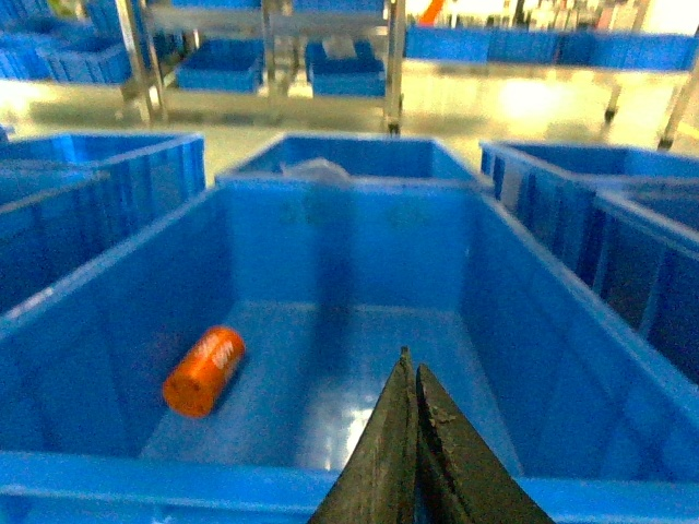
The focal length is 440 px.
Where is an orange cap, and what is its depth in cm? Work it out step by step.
Location: (204, 372)
Endpoints: (178, 412), (230, 327)
Span in the image = √((230 - 178)² + (412 - 327)²) = 100 px
Real span ≈ 9.0 cm
Depth = focal length · real span / span in the image = 440 · 9.0 / 100 = 39.6 cm
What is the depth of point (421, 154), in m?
0.950
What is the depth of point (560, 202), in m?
0.575
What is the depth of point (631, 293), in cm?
46.5
